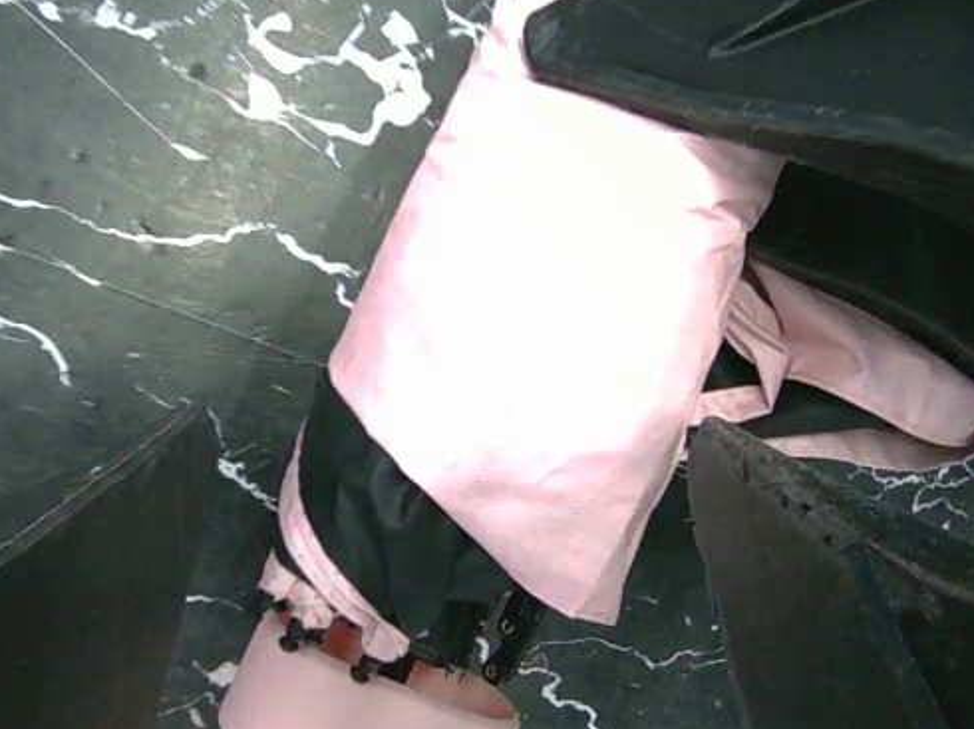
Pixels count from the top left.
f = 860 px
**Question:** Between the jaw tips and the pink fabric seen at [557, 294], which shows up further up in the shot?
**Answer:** the pink fabric seen at [557, 294]

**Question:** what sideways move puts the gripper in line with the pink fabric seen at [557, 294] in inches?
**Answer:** 0.7 right

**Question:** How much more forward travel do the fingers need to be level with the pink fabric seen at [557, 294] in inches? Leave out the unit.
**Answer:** 0.6

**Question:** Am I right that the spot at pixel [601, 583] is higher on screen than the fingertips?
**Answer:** no

